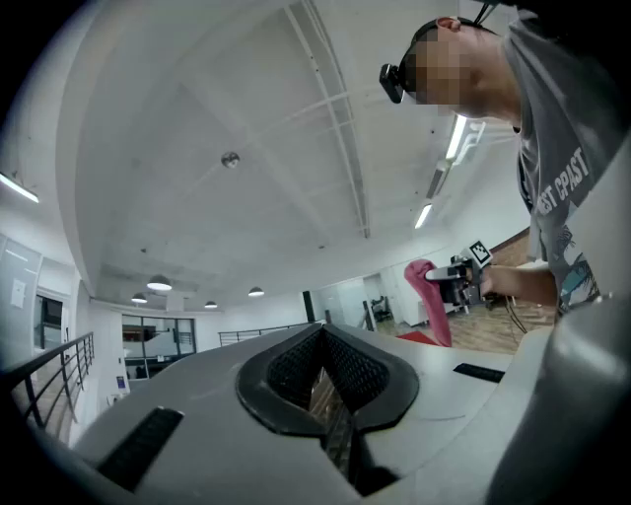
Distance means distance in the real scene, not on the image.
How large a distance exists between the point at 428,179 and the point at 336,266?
13.517 feet

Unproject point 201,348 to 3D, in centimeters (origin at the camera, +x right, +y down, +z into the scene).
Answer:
(-589.5, 494.2, 558.4)

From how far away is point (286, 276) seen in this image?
5.936 m

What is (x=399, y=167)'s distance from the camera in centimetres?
277.4

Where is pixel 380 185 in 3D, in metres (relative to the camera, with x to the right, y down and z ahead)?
(1.459, -1.545, 3.227)

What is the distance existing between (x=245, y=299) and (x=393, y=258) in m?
6.523

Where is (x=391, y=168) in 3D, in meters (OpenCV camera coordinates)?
(1.582, -1.790, 2.789)

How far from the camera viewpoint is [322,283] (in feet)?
18.482

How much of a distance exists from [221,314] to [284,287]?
4394mm

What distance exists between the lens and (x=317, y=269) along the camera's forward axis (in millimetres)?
5734

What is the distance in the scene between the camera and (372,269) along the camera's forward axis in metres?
5.336

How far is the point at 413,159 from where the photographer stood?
2.594 meters

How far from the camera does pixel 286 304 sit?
627.4 centimetres

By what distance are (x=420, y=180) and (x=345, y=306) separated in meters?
5.876

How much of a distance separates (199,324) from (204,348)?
4.289ft

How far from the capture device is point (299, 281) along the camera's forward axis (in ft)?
19.071

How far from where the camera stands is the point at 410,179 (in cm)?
313.2
